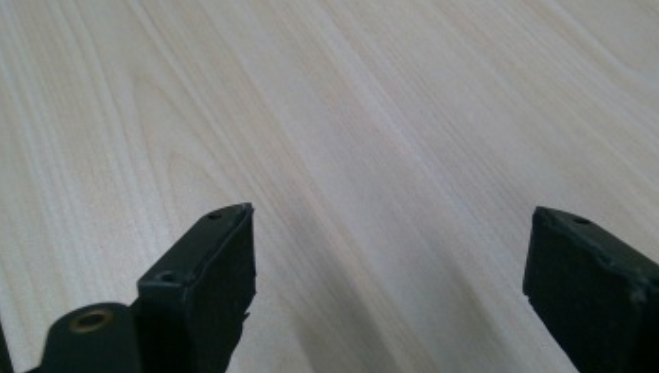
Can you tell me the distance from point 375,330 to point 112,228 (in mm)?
94

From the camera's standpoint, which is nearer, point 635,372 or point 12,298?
point 635,372

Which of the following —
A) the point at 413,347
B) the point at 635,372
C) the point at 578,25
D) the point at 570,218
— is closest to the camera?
the point at 635,372

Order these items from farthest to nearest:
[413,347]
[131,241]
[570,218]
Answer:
1. [131,241]
2. [413,347]
3. [570,218]

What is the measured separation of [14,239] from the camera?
0.142 meters

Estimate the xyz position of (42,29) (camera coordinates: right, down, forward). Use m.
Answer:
(-0.121, -0.066, 0.181)

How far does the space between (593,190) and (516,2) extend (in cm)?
8.5

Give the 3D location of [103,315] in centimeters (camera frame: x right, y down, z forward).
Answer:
(-3.4, 2.0, 6.4)

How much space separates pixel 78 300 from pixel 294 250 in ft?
0.228

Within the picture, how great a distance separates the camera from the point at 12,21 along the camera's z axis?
0.184 metres

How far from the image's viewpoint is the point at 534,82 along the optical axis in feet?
0.495

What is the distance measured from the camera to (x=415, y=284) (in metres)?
0.125

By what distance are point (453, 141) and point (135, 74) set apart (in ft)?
0.412

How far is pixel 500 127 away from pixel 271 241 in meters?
0.089

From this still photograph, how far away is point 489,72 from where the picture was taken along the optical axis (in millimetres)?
154

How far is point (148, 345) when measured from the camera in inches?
2.59

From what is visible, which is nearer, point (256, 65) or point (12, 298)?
point (12, 298)

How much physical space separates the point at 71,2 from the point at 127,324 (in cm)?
18.0

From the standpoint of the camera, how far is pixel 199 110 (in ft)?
0.518

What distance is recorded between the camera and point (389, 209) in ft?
0.445

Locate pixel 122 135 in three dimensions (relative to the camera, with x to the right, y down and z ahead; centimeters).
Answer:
(-7.6, -1.9, 15.6)

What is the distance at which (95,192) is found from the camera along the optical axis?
147 millimetres

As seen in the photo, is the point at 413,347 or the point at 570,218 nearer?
the point at 570,218
